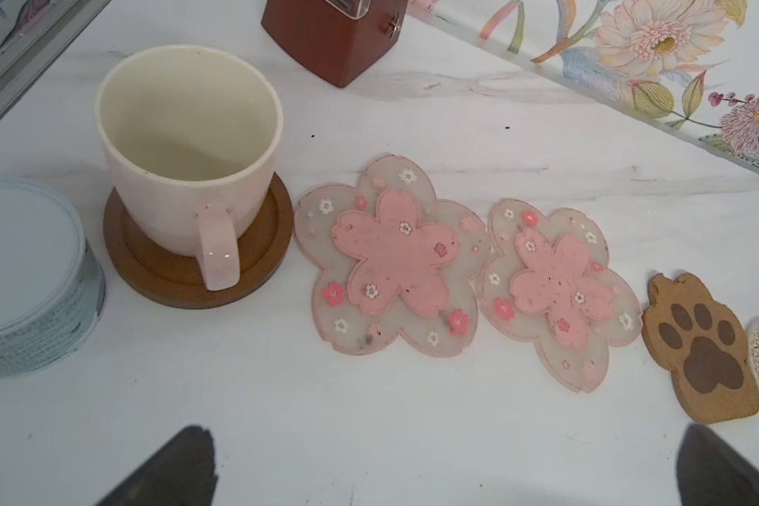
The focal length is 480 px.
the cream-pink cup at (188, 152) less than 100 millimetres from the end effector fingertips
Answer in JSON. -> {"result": false}
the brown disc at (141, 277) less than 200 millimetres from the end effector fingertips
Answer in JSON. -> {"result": false}
